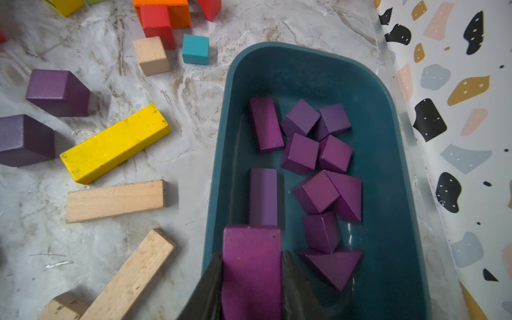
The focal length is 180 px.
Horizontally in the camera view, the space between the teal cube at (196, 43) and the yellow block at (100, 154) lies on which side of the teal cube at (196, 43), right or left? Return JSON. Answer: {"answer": "left"}
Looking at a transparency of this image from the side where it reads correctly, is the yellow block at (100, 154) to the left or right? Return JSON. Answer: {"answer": "left"}
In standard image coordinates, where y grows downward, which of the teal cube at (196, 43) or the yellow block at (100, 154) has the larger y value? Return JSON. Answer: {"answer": "the yellow block"}
